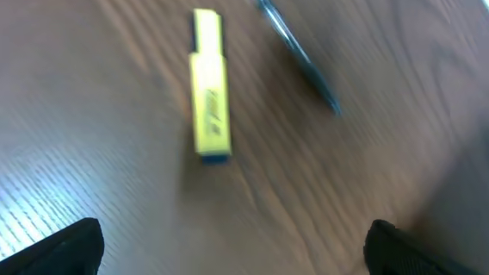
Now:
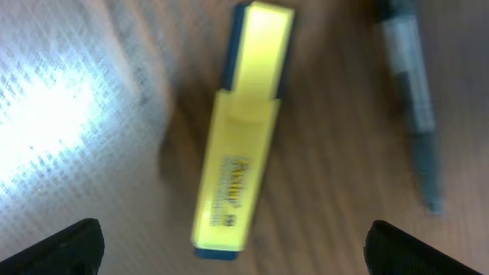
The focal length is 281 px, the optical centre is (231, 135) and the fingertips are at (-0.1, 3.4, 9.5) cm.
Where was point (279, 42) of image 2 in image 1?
[215, 25]
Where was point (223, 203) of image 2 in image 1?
[208, 118]
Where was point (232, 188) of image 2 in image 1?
[212, 108]
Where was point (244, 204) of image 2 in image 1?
[222, 119]
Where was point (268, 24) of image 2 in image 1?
[208, 18]
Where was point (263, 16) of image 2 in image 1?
[204, 14]
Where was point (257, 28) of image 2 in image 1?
[203, 20]
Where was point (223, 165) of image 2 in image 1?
[203, 95]
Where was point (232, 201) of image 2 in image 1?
[214, 116]
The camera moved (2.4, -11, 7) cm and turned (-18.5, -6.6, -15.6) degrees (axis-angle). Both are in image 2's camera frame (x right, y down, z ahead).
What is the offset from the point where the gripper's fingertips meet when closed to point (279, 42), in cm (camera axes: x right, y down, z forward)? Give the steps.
Match in image 1: (215, 25)
Lens distortion: small
With the camera's turn undone = (215, 25) rotated by (18.5, 6.6, 15.6) degrees = (298, -95)
Parallax in y = -95 − 42 = -137 px
Pixels from centre = -95 − 135 = -230 px
Depth = (focal length × move down − pixels from centre × move ahead) / parallax = (281 × (-11) − (-230) × 7) / (-137) = (-3091 − (-1610)) / (-137) = -1481 / (-137) = 10.8 cm
Right of the camera = (x − centre x) × depth / focal length = (279 − 231) × 10.8 / 281 = 1.8 cm
Down from the camera = (y − centre y) × depth / focal length = (42 − 135) × 10.8 / 281 = -3.6 cm
From the fingertips = (right, down, depth) − fingertips = (1.8, -3.6, 10.8) − (-0.1, 3.4, 9.5) = (1.9, -7.0, 1.3) cm
Is that point where the fingertips would close? no
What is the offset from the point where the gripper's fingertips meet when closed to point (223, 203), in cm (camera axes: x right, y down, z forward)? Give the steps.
Match in image 1: (208, 118)
Lens distortion: small
With the camera's turn undone = (208, 118) rotated by (18.5, 6.6, 15.6) degrees = (259, 21)
Parallax in y = 21 − 203 = -182 px
Pixels from centre = 21 − 135 = -114 px
Depth = (focal length × move down − pixels from centre × move ahead) / parallax = (281 × (-11) − (-114) × 7) / (-182) = (-3091 − (-798)) / (-182) = -2293 / (-182) = 12.6 cm
Right of the camera = (x − centre x) × depth / focal length = (223 − 231) × 12.6 / 281 = -0.4 cm
Down from the camera = (y − centre y) × depth / focal length = (203 − 135) × 12.6 / 281 = 3.0 cm
From the fingertips = (right, down, depth) − fingertips = (-0.4, 3.0, 12.6) − (-0.1, 3.4, 9.5) = (-0.3, -0.4, 3.1) cm
Is that point where the fingertips would close? no
